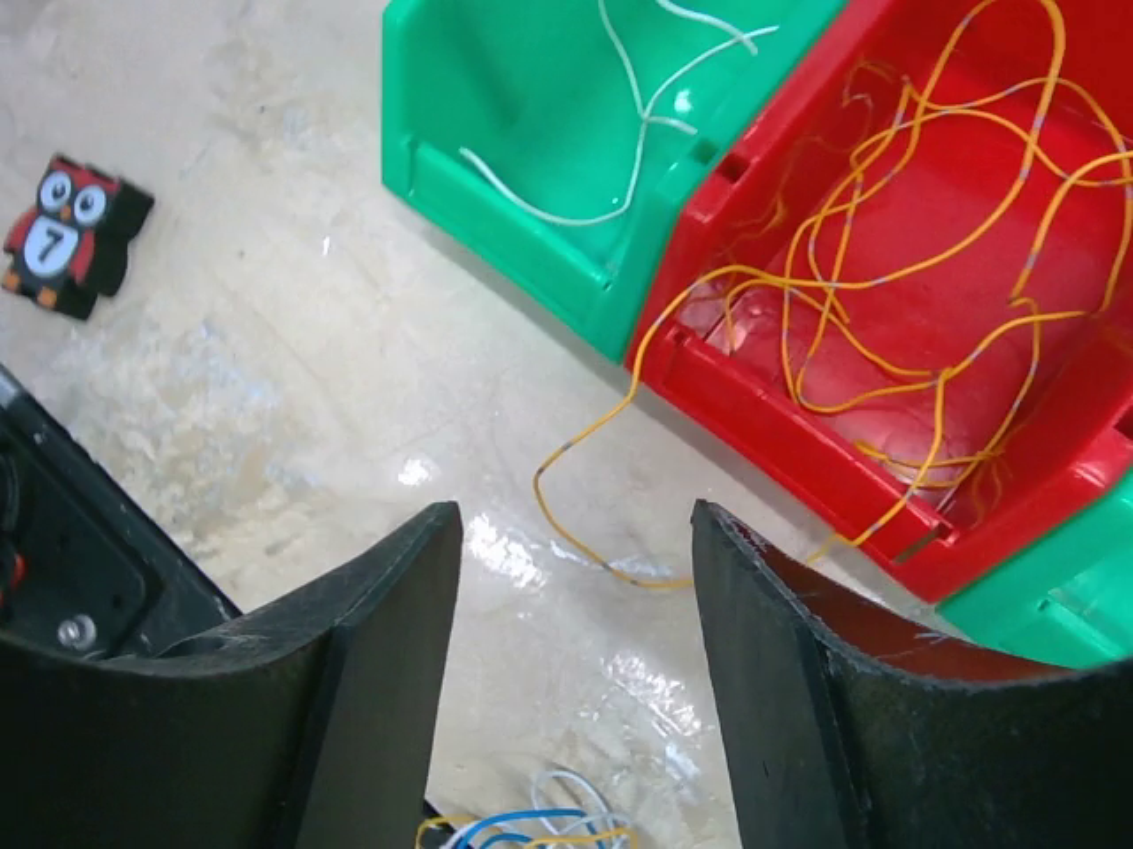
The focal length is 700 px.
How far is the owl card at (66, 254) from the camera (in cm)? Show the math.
True size ≈ 6.6 cm
Endpoints: (45, 306), (100, 172)
Size in the image = √((100 - 45)² + (306 - 172)²) = 145 px
Distance from the camera = focal length · true size / size in the image = 700 · 6.6 / 145 = 31.9 cm
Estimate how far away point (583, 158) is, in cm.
27.9
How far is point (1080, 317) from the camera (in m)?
0.227
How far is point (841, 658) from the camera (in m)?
0.065
